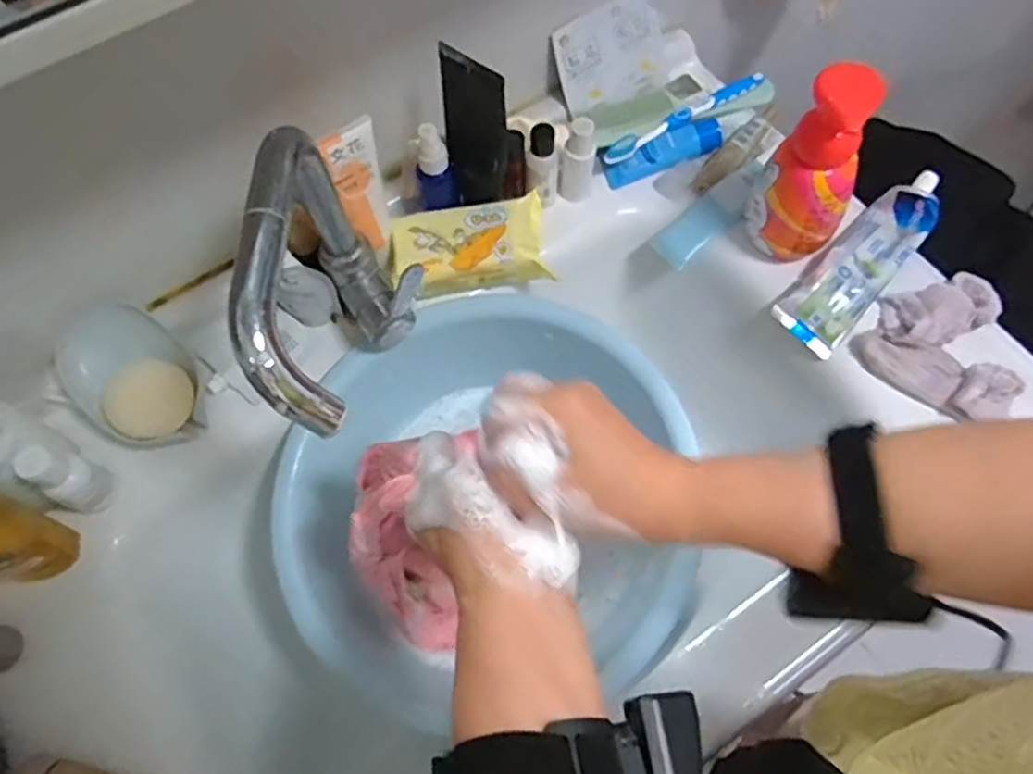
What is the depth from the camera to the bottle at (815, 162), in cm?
52.4
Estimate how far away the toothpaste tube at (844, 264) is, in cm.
58.2
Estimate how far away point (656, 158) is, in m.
0.626
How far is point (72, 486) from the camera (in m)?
0.486
